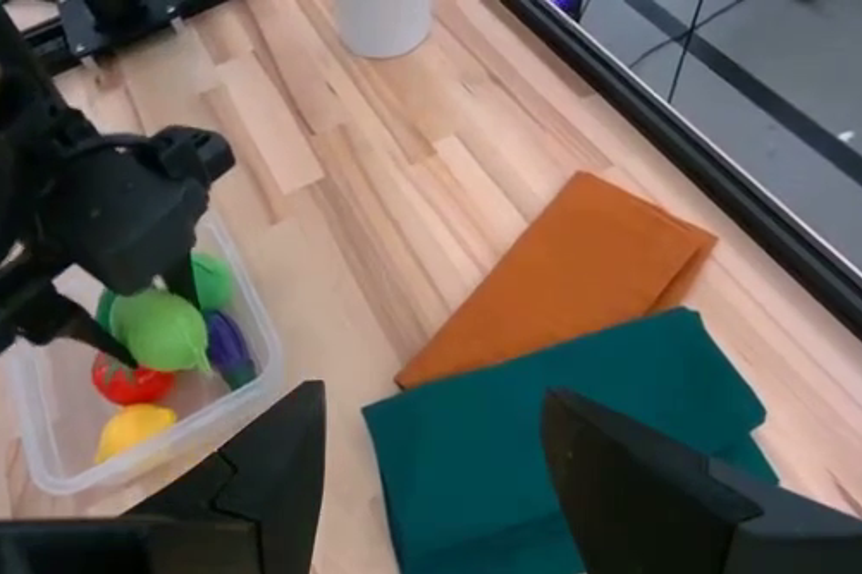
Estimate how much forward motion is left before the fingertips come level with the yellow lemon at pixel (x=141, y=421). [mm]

225 millimetres

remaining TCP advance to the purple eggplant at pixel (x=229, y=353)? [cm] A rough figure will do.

26 centimetres

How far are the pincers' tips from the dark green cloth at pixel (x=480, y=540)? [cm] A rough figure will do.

26 centimetres

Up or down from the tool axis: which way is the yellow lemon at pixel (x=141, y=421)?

down

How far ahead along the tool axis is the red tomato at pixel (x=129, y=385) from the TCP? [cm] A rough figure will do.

24 centimetres

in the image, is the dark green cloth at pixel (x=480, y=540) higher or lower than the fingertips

lower

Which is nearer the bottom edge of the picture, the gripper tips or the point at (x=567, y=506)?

the point at (x=567, y=506)

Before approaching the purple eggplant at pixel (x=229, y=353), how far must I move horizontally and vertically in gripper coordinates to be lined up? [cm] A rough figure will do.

11 centimetres left, 11 centimetres down

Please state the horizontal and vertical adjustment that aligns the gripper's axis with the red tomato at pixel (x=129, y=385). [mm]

179 millimetres left, 123 millimetres down

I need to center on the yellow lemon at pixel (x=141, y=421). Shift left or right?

left

